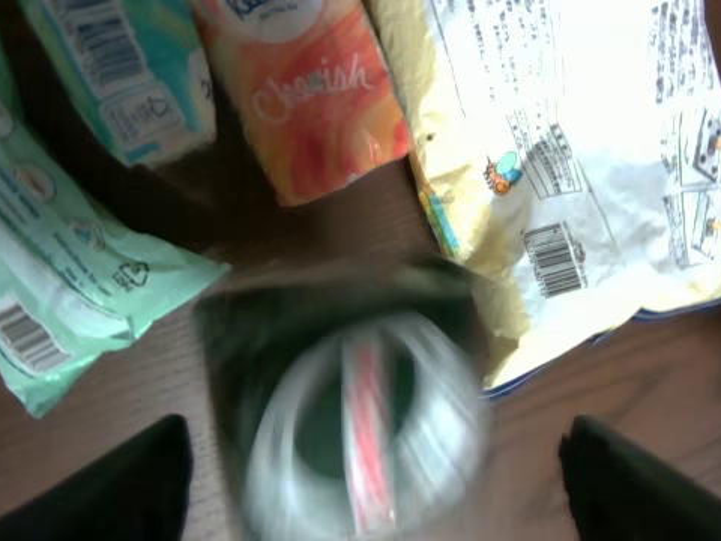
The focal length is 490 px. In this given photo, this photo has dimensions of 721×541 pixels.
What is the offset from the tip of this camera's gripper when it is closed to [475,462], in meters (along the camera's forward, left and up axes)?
(0.145, -0.056, -0.061)

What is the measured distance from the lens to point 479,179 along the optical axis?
0.184 metres

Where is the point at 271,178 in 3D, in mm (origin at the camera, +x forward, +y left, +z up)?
(162, 29, 30)

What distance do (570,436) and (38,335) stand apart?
244 millimetres

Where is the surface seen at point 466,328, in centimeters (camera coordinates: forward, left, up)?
(22.5, -4.9, -2.7)

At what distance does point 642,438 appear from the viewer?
0.892 feet

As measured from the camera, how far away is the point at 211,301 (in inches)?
7.45

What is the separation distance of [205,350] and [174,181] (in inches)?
2.58

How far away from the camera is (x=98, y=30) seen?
120 millimetres

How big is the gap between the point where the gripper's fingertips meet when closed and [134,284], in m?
0.093

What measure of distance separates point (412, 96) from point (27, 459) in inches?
7.54

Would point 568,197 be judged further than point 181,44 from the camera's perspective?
Yes

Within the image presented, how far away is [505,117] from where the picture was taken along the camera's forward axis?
177 mm

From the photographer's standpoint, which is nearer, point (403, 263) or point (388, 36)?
point (388, 36)

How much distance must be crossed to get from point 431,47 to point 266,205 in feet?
0.269

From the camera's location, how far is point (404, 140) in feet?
0.565

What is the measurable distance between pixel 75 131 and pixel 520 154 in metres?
0.158

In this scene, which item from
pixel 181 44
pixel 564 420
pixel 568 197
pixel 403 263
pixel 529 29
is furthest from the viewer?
pixel 564 420

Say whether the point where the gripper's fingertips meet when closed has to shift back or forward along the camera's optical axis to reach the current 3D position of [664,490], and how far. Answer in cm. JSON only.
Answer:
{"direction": "back", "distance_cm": 2.9}

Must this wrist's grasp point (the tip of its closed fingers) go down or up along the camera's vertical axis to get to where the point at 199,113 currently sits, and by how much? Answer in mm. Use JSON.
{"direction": "up", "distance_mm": 76}

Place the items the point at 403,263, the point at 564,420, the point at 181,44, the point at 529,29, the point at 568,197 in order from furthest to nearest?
1. the point at 564,420
2. the point at 403,263
3. the point at 568,197
4. the point at 529,29
5. the point at 181,44

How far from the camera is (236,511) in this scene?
0.683 ft

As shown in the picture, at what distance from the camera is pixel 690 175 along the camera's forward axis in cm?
18.2

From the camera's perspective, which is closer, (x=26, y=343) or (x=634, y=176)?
(x=26, y=343)

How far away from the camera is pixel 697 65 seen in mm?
165

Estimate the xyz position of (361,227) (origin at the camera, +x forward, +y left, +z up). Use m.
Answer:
(0.202, -0.001, 0.018)

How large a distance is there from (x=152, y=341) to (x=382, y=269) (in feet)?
0.310
